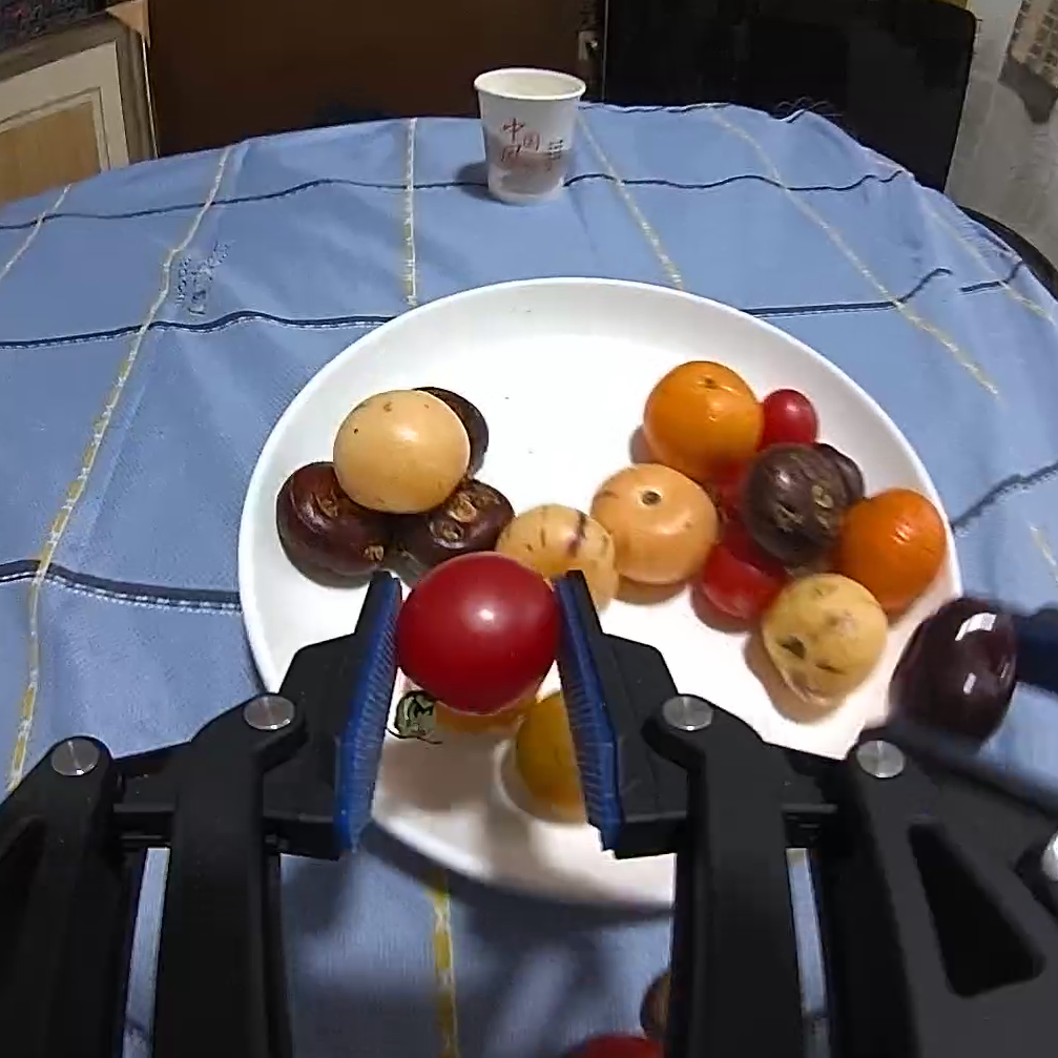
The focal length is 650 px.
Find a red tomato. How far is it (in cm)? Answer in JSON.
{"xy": [477, 633], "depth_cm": 10.3}
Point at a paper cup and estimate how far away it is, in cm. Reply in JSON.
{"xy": [524, 137], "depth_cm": 38.4}
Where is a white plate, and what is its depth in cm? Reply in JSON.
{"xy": [568, 329], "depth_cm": 29.2}
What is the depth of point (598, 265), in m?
0.376
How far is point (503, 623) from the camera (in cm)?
10.4
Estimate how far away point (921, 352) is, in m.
0.315
